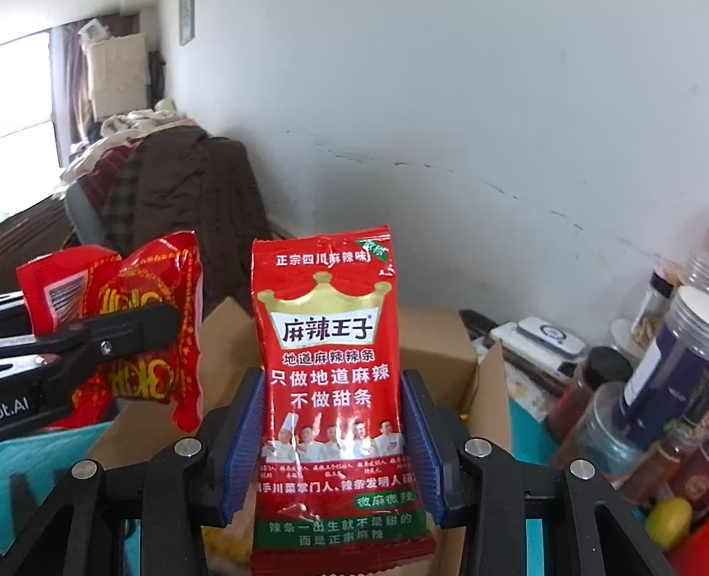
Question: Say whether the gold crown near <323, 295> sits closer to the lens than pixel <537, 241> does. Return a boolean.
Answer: True

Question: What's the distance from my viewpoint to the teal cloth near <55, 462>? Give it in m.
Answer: That's 0.247 m.

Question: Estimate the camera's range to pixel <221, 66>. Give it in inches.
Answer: Pixel <221, 66> sits about 45.6 in away.

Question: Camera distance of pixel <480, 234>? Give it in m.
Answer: I'd estimate 0.527 m.

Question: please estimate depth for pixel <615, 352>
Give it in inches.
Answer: 12.1 in.

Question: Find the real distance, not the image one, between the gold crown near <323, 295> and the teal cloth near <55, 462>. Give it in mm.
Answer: Just about 366 mm.

